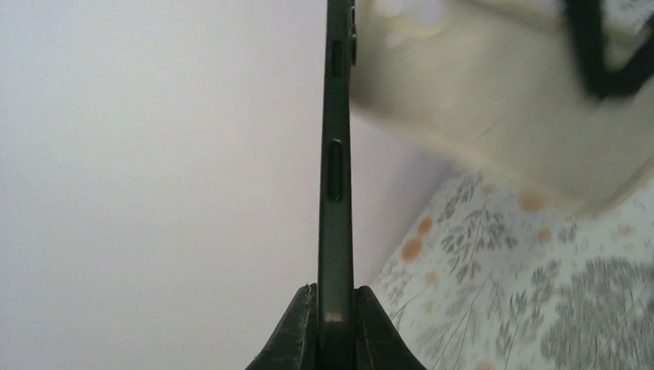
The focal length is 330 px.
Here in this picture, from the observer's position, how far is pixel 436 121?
0.17m

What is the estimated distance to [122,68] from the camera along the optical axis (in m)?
0.37

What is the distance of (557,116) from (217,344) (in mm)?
488

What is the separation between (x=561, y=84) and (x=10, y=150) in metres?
0.49

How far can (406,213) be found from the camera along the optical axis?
1.714ft

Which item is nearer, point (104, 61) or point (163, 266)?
point (104, 61)

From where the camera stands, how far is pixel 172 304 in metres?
0.44

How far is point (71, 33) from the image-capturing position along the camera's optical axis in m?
0.35

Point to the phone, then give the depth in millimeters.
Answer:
(337, 193), 83 millimeters

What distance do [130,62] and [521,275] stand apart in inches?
18.72

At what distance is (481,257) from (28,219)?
515mm

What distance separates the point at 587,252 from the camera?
0.970 ft

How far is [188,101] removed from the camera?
398 mm

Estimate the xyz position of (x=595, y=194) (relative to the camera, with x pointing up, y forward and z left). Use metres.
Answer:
(-0.005, 0.157, -0.127)

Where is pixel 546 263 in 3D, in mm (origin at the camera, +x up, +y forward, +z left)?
(-76, 319, -210)

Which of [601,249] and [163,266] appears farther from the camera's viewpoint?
[163,266]

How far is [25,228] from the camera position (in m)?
0.37

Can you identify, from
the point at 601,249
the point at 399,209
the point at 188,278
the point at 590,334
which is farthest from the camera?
the point at 399,209
